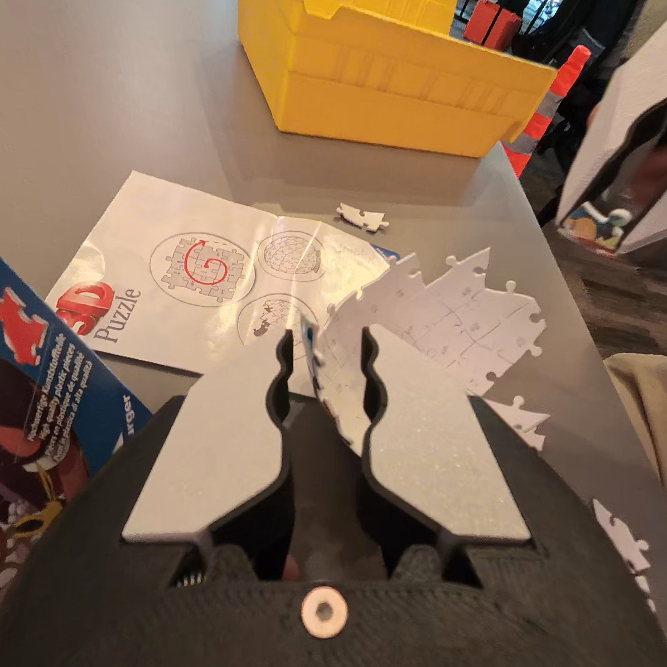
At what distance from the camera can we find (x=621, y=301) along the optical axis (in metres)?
1.860

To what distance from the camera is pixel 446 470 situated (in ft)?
0.235

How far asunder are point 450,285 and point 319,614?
0.182 m

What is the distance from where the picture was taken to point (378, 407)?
0.094m

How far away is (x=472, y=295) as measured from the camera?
8.22 inches

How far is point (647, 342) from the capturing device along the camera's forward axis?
171.4 cm

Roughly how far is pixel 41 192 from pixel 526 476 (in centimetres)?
29.6

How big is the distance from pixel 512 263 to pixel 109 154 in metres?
0.349

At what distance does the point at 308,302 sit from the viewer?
0.247 m

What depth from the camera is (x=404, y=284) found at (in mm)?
199

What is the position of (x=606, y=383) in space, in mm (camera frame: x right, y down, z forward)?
(221, 42, 297)

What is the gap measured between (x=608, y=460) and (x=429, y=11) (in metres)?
0.551

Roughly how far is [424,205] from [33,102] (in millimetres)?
324

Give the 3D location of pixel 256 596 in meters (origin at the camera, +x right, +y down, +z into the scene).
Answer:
(-0.011, 0.037, 0.048)

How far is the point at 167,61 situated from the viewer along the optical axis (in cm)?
36.9

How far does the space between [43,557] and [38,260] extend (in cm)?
20.4

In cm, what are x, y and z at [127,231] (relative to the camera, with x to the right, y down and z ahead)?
(-13.1, -6.3, 23.5)

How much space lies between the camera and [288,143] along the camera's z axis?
1.159 feet
